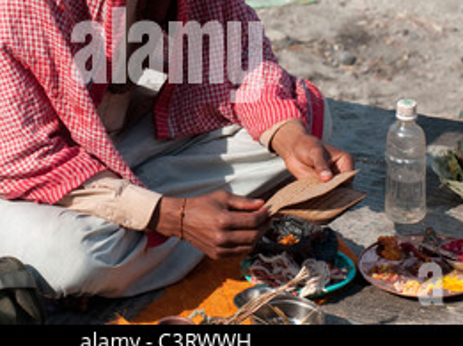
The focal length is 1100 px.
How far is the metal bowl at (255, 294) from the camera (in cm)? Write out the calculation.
Edges: (233, 303), (266, 285)
Physical size ≈ 11.7 cm
Size in the image = sqrt((266 - 233)^2 + (303 - 285)^2) = 38 px
Depth = focal length * physical size / size in the image = 1100 * 11.7 / 38 = 338.7 cm
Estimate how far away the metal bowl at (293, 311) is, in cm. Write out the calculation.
Edges: (253, 314), (324, 316)
Physical size ≈ 21.4 cm
Size in the image = sqrt((324 - 253)^2 + (316 - 314)^2) = 71 px
Depth = focal length * physical size / size in the image = 1100 * 21.4 / 71 = 331.5 cm
